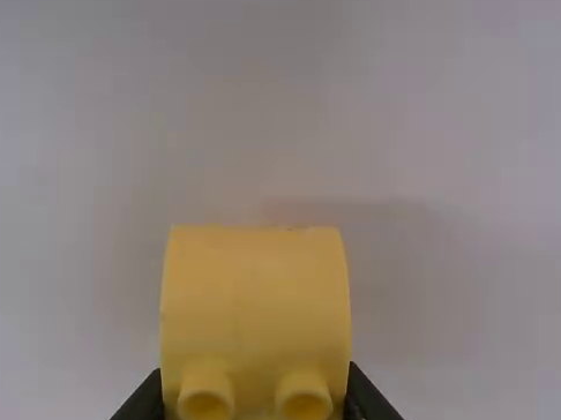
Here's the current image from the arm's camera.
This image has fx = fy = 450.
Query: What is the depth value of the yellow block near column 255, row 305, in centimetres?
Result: 8.0
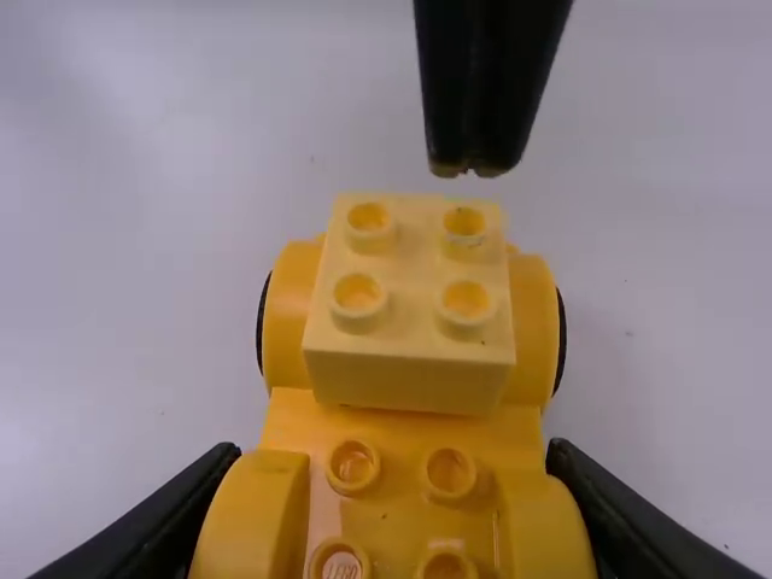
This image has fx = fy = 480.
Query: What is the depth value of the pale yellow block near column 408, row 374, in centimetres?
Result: 7.7
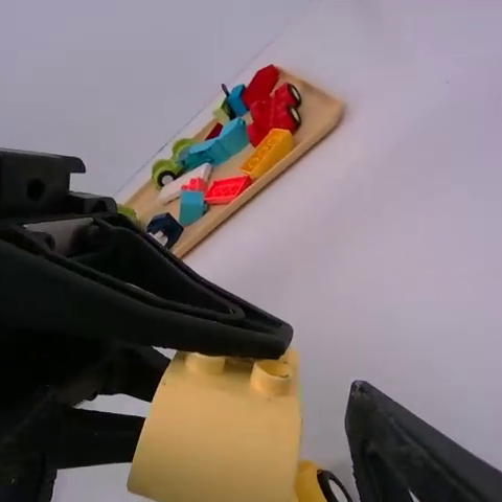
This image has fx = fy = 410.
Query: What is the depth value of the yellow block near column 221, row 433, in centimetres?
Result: 8.3
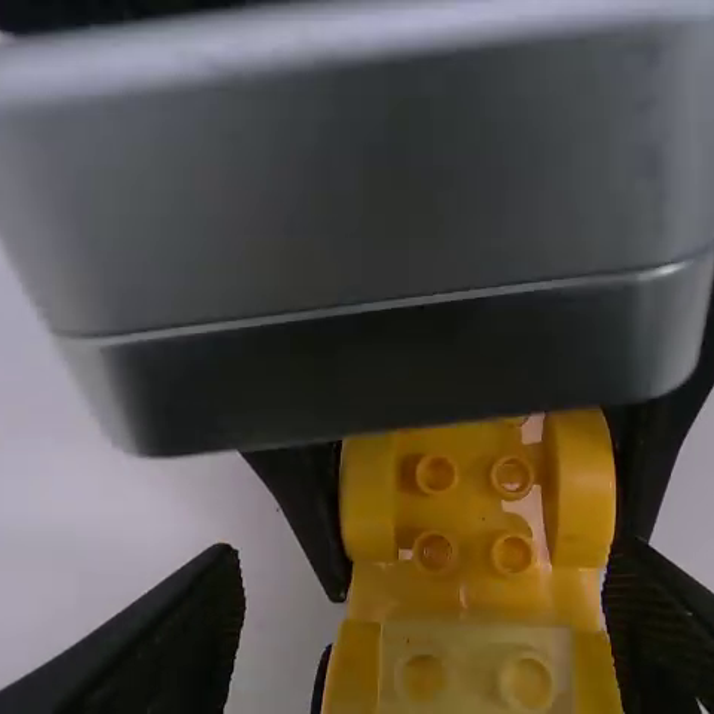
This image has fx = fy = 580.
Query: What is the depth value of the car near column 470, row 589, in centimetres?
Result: 11.3
